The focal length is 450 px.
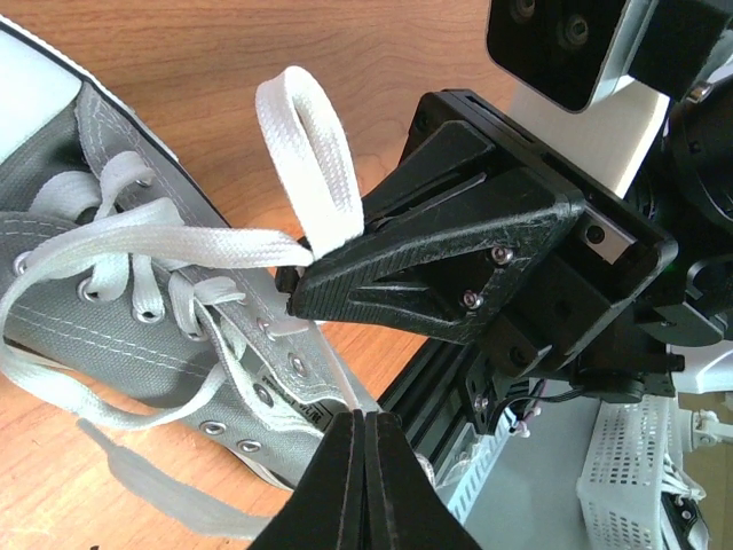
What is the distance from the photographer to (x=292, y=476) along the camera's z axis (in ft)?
0.622

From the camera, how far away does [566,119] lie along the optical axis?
0.147m

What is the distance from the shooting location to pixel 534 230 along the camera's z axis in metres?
0.130

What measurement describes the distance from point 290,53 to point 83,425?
20.9 centimetres

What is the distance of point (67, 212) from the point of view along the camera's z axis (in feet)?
0.400

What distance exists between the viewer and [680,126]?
0.575 ft

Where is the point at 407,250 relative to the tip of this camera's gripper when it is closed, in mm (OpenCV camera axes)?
(11, -42, 25)

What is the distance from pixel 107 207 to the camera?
0.411ft

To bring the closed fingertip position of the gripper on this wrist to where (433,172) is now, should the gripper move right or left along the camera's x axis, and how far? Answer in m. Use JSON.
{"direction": "right", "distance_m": 0.021}

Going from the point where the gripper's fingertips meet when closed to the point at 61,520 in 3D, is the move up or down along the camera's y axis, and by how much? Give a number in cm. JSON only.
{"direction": "down", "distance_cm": 5.3}

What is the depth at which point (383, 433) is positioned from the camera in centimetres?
7.8

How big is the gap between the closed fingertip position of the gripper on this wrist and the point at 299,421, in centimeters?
7.7

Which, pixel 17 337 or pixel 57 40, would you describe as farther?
pixel 57 40

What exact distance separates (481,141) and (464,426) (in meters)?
0.308

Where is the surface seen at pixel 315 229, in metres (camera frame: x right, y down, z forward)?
(-0.012, -0.012, 0.112)

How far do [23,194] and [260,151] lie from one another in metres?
0.128

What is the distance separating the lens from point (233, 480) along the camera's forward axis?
0.701 ft

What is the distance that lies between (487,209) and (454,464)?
0.305m

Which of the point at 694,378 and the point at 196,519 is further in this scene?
the point at 694,378

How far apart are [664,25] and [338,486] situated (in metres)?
0.125

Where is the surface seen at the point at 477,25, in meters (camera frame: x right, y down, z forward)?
(0.114, -0.250, 0.441)

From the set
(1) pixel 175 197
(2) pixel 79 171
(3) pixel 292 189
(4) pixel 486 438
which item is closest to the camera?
(3) pixel 292 189

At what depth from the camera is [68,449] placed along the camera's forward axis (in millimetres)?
161

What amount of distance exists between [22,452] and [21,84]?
0.118m

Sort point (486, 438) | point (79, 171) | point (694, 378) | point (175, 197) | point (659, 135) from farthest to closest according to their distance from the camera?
point (486, 438), point (694, 378), point (659, 135), point (175, 197), point (79, 171)

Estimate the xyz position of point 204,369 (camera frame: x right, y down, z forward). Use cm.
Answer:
(-5.4, 3.2, 15.4)

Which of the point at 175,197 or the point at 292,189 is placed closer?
the point at 292,189
